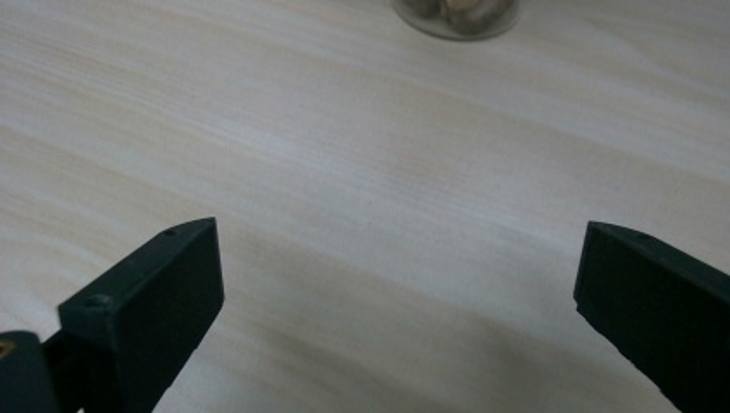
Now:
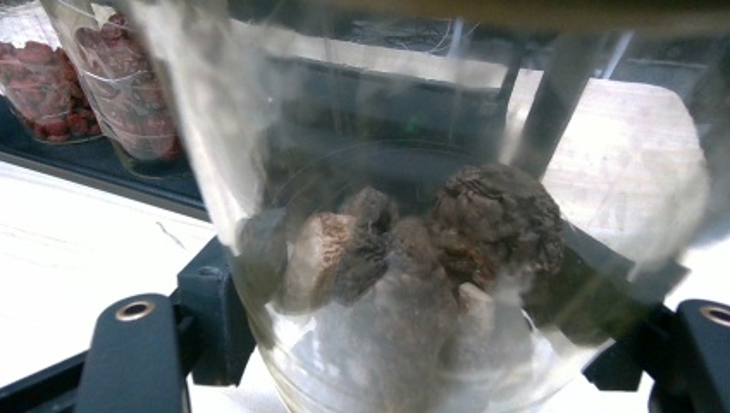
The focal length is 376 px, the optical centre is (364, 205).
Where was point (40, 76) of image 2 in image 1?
out of view
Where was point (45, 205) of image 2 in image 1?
out of view
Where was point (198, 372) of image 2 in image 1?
out of view
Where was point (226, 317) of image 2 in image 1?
moved
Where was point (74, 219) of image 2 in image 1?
out of view
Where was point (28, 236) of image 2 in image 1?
out of view
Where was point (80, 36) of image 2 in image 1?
out of view
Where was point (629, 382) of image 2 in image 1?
on the gripper
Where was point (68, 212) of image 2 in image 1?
out of view
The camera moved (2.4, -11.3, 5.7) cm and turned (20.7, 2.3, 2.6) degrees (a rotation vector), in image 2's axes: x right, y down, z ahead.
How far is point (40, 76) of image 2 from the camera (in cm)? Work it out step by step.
In image 1: out of view, so can't triangulate
Depth ≈ 22.3 cm
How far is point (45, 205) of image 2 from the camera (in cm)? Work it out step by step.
In image 1: out of view, so can't triangulate
Depth ≈ 22.7 cm
